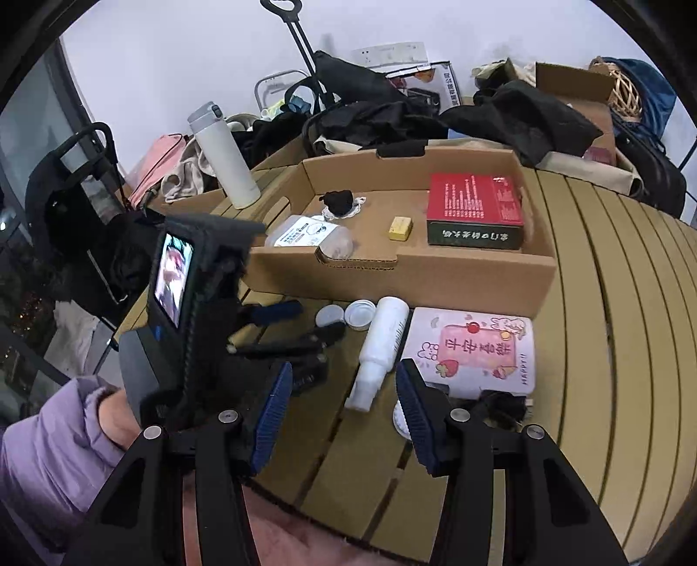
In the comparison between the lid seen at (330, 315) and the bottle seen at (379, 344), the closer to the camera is the bottle.
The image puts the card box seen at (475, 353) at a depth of 18.0 centimetres.
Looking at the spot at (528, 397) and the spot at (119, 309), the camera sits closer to the spot at (528, 397).
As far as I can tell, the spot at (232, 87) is 87.4 centimetres from the camera.
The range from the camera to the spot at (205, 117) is 33.8 centimetres.
